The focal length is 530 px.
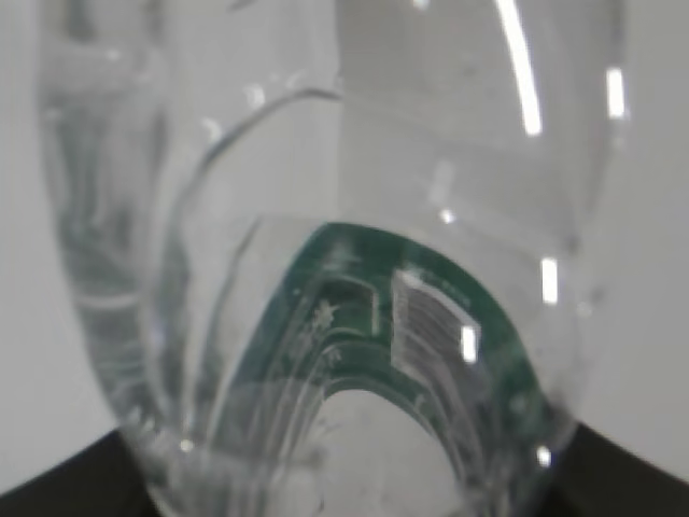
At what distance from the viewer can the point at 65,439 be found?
0.42m

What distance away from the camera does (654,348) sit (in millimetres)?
276

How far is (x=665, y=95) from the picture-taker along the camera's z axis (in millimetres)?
272

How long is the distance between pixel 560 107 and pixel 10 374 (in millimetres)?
387

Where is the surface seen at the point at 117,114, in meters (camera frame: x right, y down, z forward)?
(-0.142, -0.076, 0.329)

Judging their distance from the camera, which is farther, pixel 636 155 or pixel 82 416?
pixel 82 416

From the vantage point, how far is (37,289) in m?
0.37

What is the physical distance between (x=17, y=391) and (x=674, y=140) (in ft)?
1.41

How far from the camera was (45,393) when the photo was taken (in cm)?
39.2

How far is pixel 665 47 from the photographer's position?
0.889 ft

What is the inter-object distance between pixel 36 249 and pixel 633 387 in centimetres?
37.8

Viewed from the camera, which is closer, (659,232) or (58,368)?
(659,232)

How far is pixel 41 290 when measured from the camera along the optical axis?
1.228 feet

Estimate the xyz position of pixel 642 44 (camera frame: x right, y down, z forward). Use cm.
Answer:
(15.4, -10.1, 27.8)

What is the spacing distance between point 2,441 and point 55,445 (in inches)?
2.44

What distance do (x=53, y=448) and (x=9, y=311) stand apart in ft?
0.41

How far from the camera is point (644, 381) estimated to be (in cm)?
27.8

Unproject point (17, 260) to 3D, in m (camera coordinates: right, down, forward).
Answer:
(-0.215, 0.014, 0.348)

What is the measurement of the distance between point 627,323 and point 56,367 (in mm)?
389

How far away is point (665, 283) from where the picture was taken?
273 mm
